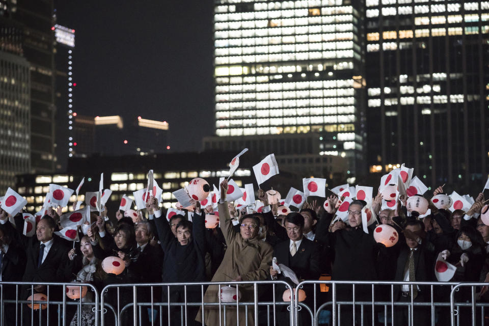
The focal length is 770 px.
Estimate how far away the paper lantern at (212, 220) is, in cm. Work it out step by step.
Opposite edges: (212, 213), (212, 228)
True span ≈ 23.6 cm
Span in pixels = 228 − 213 = 15 px
Depth = focal length × true span / span in pixels = 770 × 23.6 / 15 = 1211.5 cm
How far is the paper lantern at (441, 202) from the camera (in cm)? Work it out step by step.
Opposite edges: (430, 200), (452, 200)
True span ≈ 34.9 cm
Span in pixels = 452 − 430 = 22 px
Depth = focal length × true span / span in pixels = 770 × 34.9 / 22 = 1221.5 cm
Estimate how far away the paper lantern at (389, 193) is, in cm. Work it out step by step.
Opposite edges: (381, 192), (397, 192)
True span ≈ 26.0 cm
Span in pixels = 397 − 381 = 16 px
Depth = focal length × true span / span in pixels = 770 × 26.0 / 16 = 1251.2 cm
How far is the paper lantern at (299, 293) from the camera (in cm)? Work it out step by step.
Opposite edges: (282, 295), (306, 295)
True span ≈ 26.9 cm
Span in pixels = 306 − 282 = 24 px
Depth = focal length × true span / span in pixels = 770 × 26.9 / 24 = 863.0 cm
